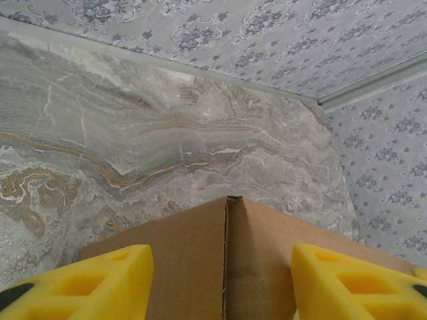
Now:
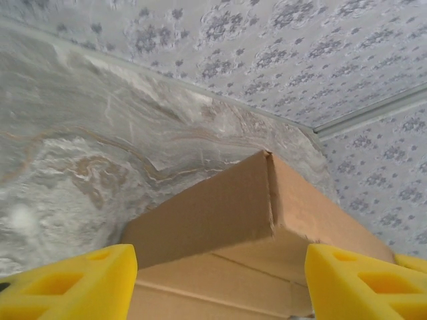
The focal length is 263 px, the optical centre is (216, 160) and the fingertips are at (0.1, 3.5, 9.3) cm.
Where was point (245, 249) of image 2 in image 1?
out of view
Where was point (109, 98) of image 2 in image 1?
[49, 89]
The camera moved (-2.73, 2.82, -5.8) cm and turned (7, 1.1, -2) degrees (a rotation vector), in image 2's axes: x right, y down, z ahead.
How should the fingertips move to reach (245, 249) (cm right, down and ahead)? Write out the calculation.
Match in image 1: out of view, so can't triangulate
Depth by eye ~ 15.3 cm
Right of the camera = (x - centre x) * depth / focal length = (245 - 216) * 15.3 / 263 = 1.7 cm
Down from the camera = (y - centre y) * depth / focal length = (249 - 160) * 15.3 / 263 = 5.2 cm
Offset = (right, down, depth) - fingertips = (1.7, 5.2, 15.3) - (0.1, 3.5, 9.3) = (1.6, 1.7, 6.0) cm
Is that point where the fingertips would close? no
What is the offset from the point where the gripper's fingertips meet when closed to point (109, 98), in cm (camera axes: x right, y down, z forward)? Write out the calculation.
Match in image 1: (49, 89)
Lens distortion: small
Corrected for the turn = (49, 89) rotated by (-7, -1.1, 2) degrees = (48, 116)
Parallax in x = 48 - 109 = -61 px
Pixels from centre = 48 - 216 = -168 px
Depth = (focal length * move right - pixels from centre * move ahead) / parallax = (263 * (-2.73) - (-168) * (-5.8)) / (-61) = (-717.99 - 974.4) / (-61) = -1692.39 / (-61) = 27.7 cm
Right of the camera = (x - centre x) * depth / focal length = (109 - 216) * 27.7 / 263 = -11.3 cm
Down from the camera = (y - centre y) * depth / focal length = (98 - 160) * 27.7 / 263 = -6.5 cm
Offset = (right, down, depth) - fingertips = (-11.3, -6.5, 27.7) - (0.1, 3.5, 9.3) = (-11.4, -10.0, 18.4) cm
Is that point where the fingertips would close? no
